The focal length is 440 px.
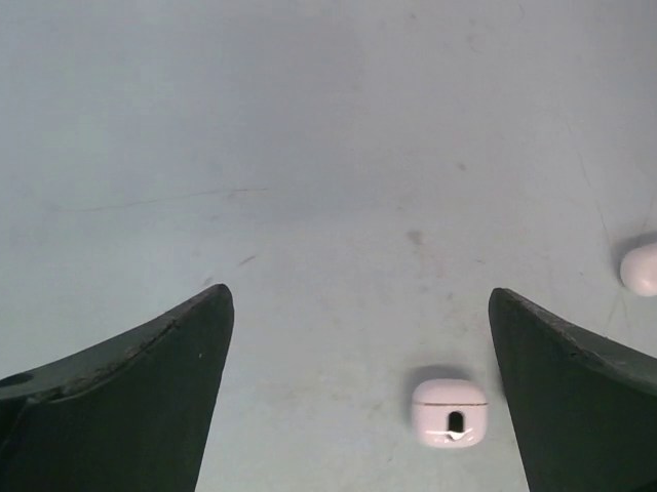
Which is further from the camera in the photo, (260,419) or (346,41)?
(346,41)

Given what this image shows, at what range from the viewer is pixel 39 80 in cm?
32.0

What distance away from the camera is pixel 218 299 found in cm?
14.1

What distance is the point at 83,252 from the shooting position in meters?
0.304

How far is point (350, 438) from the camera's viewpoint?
0.990 ft

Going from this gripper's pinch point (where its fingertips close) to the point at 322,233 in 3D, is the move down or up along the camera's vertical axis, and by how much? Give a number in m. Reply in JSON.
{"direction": "up", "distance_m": 0.027}

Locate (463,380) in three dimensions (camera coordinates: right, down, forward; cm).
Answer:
(9.5, 9.5, 30.2)

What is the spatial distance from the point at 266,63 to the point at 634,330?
36.7 cm

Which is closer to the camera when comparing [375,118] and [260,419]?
[260,419]

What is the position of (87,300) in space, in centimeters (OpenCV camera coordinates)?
(-15.5, 3.6, 29.9)

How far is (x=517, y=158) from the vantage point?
35.6cm

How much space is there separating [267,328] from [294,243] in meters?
0.063

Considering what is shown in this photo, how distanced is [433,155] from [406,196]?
4.3cm

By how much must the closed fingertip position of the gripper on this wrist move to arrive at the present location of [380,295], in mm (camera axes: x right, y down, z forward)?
(28, 18, 173)

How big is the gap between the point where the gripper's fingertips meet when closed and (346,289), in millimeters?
171

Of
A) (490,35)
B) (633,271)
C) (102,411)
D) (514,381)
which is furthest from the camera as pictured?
(490,35)

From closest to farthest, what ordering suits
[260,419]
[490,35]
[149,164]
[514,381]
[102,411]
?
[102,411], [514,381], [260,419], [149,164], [490,35]

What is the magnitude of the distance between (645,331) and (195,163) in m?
0.380

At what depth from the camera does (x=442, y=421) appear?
288 mm

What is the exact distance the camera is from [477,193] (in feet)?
1.136

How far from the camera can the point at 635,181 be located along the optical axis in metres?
0.367

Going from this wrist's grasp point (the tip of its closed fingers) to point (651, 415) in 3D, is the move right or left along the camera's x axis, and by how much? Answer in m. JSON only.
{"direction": "right", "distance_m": 0.037}

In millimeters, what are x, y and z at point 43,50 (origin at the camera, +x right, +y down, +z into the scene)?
(-199, -137, 325)

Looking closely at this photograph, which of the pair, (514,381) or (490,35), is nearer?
(514,381)

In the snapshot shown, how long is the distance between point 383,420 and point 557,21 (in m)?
0.382

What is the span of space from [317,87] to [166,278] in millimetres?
181

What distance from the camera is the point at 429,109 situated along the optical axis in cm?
35.4
